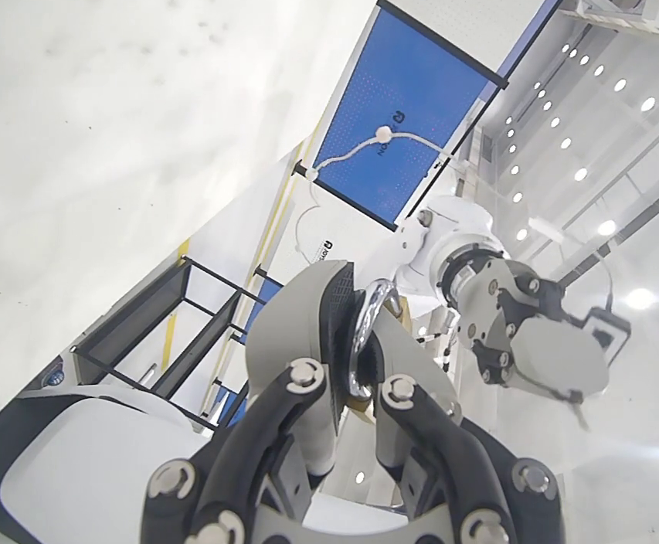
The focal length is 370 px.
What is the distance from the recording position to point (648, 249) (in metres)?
8.148

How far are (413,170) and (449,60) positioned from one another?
0.885 metres

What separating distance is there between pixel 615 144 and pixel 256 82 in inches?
500.80

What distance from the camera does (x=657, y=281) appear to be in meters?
7.622

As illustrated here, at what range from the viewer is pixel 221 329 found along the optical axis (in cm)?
244.9

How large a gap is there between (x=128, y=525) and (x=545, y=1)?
3.198 meters

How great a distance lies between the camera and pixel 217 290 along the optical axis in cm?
364.7

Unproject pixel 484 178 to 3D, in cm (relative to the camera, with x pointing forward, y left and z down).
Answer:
(1236.2, -528.0, -318.0)

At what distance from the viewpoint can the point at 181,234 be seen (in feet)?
1.303

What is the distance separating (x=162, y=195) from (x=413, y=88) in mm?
3040

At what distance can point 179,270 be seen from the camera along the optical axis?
7.906 feet

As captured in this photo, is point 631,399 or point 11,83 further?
point 631,399

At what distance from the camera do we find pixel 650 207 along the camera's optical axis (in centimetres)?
848.0

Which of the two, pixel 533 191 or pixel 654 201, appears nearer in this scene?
pixel 654 201

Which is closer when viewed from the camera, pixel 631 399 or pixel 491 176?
pixel 631 399

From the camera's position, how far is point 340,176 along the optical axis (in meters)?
3.578

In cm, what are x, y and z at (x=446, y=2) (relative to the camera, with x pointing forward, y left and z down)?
(249.4, -78.4, -182.2)

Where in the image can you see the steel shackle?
(366,331)
